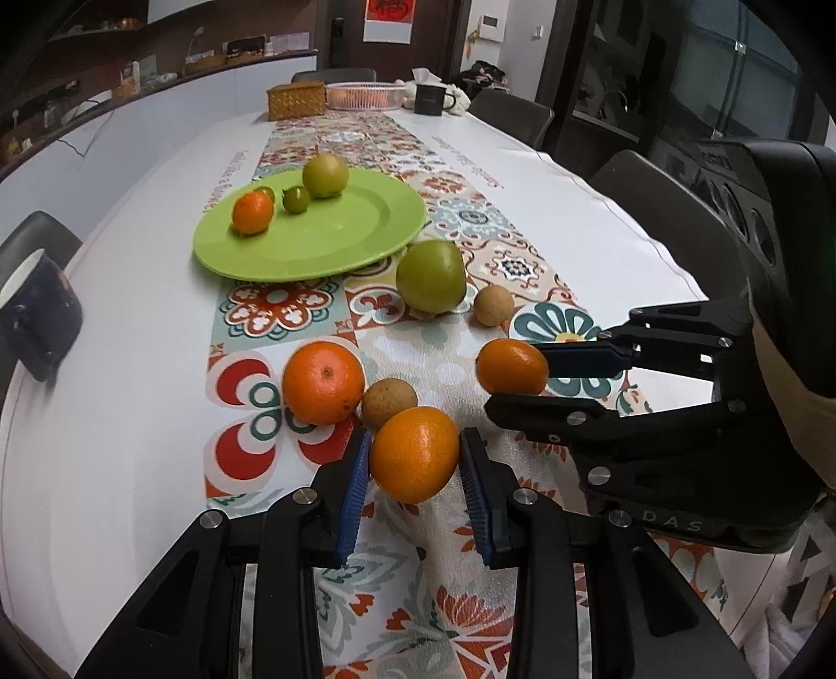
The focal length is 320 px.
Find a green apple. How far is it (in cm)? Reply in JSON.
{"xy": [430, 276], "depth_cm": 18.6}
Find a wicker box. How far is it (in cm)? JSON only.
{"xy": [295, 102], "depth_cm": 60.4}
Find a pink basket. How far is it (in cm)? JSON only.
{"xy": [364, 95], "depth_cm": 66.2}
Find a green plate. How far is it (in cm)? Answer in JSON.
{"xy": [361, 235], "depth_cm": 26.1}
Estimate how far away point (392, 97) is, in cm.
70.7
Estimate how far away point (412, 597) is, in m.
0.113
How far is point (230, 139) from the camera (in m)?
0.521
